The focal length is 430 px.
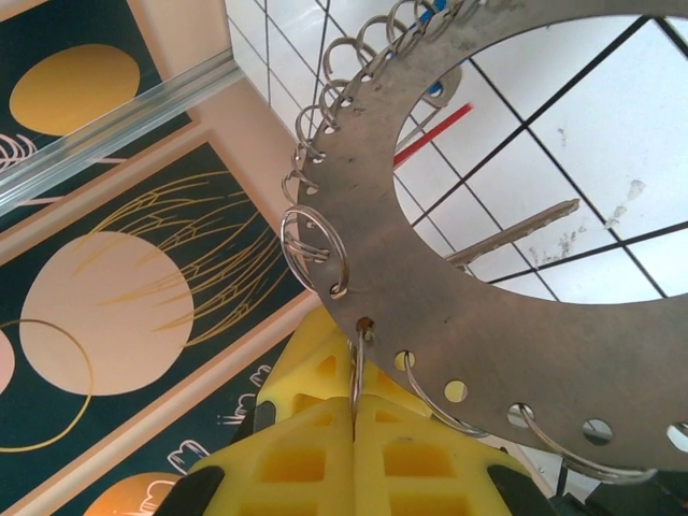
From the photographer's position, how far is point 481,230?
0.402 metres

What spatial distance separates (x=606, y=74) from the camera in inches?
8.54

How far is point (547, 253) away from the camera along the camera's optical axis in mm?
342

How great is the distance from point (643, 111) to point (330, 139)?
7.09 inches

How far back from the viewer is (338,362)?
0.338 ft

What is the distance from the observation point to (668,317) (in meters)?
0.090

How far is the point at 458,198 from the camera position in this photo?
402 millimetres

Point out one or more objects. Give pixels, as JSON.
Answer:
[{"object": "keyring", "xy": [516, 323]}, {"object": "silver key", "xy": [514, 232]}]

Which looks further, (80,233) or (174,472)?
(80,233)

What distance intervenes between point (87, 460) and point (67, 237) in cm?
34.4

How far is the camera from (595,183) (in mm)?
263

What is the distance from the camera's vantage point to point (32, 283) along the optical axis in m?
0.657

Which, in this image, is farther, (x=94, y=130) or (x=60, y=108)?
(x=94, y=130)

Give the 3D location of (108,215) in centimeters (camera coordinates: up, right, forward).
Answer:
(7.7, -38.4, 68.7)

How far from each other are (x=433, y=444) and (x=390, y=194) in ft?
0.231

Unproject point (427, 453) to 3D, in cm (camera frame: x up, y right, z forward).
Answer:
(-3.2, 1.4, 7.1)

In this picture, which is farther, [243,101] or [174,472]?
[243,101]

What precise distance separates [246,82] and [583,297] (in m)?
0.660
